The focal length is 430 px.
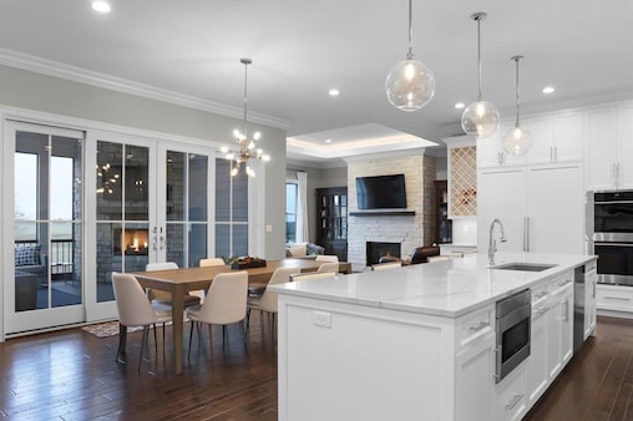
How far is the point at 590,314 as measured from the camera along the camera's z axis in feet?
14.0

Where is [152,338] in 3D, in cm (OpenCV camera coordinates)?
(-169, 132, 453)

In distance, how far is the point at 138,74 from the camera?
501cm

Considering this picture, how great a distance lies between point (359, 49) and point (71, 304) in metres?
4.21

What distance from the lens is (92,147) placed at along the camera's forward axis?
5143 millimetres

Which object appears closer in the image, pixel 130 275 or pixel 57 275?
pixel 130 275

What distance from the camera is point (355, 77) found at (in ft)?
16.4

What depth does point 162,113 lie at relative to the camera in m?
5.73

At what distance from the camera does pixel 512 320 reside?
2.19 m

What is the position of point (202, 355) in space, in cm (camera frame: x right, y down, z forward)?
(-102, 131, 391)

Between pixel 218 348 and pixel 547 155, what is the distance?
16.3ft

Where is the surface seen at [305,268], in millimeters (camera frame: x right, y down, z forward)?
(-99, 569, 4241)

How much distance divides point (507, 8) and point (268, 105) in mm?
3579

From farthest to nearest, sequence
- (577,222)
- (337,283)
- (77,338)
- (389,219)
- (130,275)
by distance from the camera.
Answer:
(389,219) > (577,222) > (77,338) > (130,275) > (337,283)

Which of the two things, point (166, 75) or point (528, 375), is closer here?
point (528, 375)

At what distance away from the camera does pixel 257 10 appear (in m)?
3.49

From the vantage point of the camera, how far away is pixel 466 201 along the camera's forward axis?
24.5 ft

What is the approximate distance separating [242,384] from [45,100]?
370cm

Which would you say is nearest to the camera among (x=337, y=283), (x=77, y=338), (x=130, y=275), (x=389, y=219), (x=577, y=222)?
(x=337, y=283)

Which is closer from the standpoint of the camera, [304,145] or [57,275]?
[57,275]

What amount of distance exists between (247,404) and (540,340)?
195 cm

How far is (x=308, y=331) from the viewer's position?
2.15 m

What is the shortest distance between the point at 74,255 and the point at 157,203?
3.68 ft
